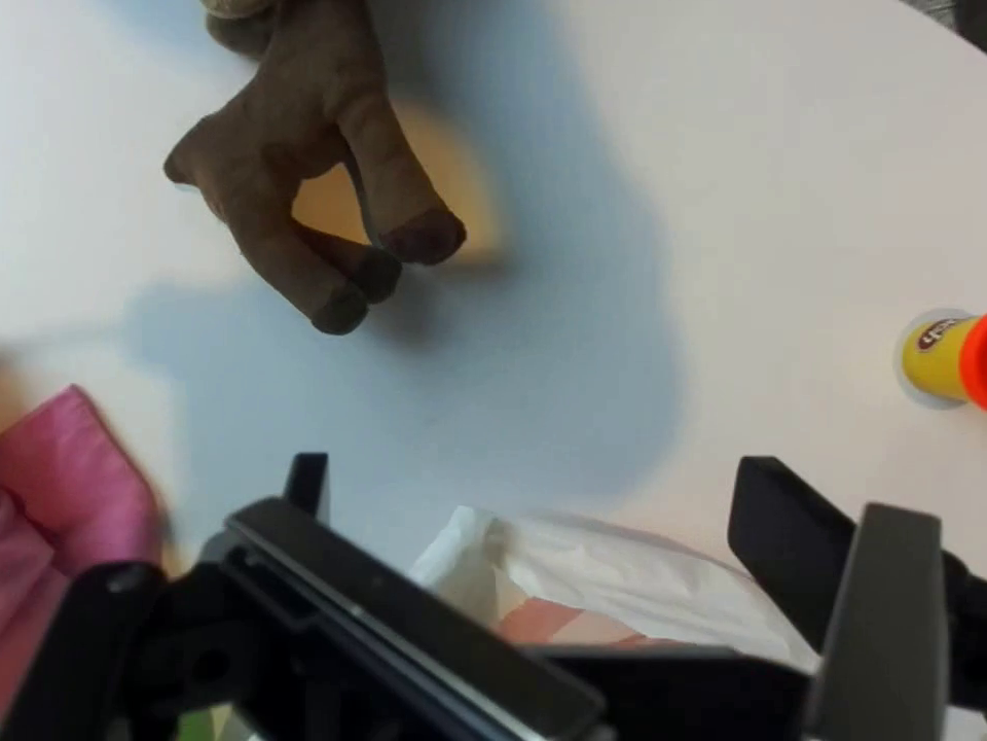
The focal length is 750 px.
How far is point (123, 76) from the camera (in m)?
0.373
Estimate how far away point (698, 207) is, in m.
0.380
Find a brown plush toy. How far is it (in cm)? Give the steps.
Location: (308, 119)
Edge pixels: (203, 197), (393, 114)
Apparent size = √((393 − 203)² + (197 − 114)²) = 207 px
Physical size ≈ 9.2 cm
Distance = focal length × physical size / apparent size = 750 × 9.2 / 207 = 33.3 cm
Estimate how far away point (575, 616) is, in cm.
33.7
